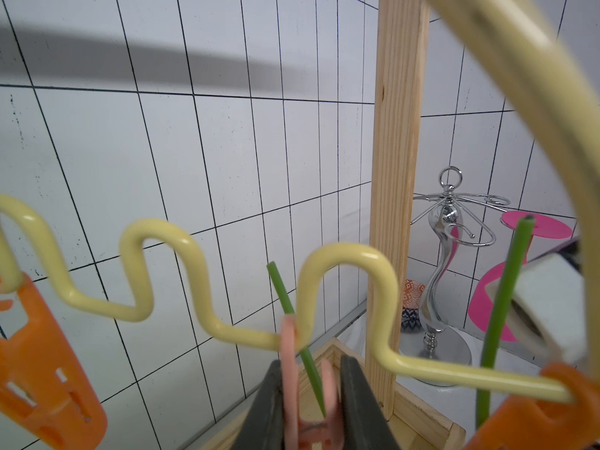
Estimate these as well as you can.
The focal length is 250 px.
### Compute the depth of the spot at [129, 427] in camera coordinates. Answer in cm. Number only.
33.6

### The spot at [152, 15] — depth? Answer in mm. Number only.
263

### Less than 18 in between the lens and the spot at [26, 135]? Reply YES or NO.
YES

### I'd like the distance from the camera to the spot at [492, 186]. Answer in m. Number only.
0.477

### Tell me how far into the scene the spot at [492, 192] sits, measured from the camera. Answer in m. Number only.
0.479

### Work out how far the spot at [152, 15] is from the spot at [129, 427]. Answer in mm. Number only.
460

